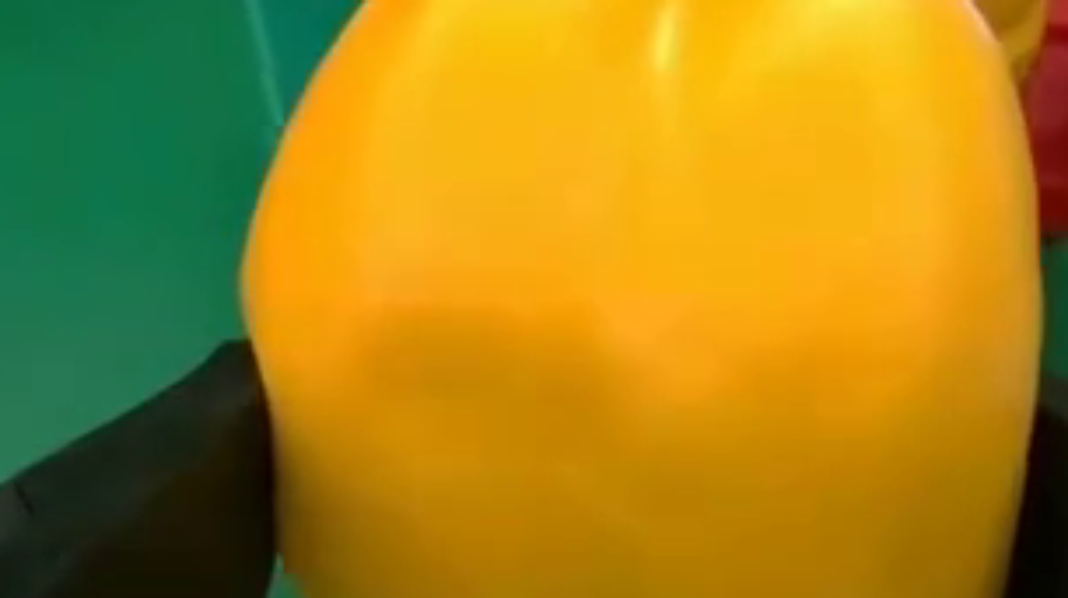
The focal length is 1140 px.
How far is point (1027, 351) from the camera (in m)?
0.085
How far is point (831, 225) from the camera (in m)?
0.079
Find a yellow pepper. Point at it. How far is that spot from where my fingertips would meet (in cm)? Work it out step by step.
Where the fingertips would meet: at (595, 405), depth ≈ 11.0 cm
Yellow pepper: at (639, 285), depth ≈ 8.1 cm
Forward = object depth - fingertip depth = 8.1 - 11.0 = -2.9 cm
Right of the fingertips ≈ 0.1 cm
Down from the fingertips ≈ -1.3 cm
Distance = √(forward² + right² + down²) = √((-2.9)² + 0.1² + (-1.3)²) = 3.2 cm
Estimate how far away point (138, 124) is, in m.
0.223
